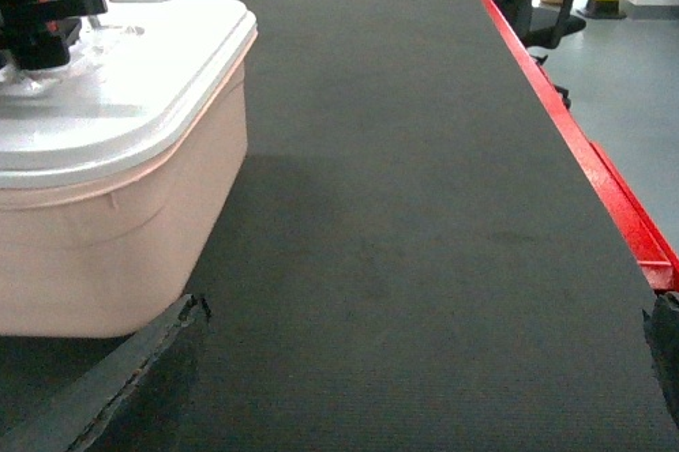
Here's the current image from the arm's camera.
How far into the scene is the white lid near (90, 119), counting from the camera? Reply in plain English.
Roughly 29.4cm.

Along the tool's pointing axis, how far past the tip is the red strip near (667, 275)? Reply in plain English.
Looks like 28.5cm.

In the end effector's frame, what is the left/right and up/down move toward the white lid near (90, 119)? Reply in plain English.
Move the gripper 16.6cm left and 4.5cm down.

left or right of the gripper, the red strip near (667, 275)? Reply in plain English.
Should be right.

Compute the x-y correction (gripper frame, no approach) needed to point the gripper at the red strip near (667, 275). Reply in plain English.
It's 23.2cm right and 22.3cm down in the gripper's frame.

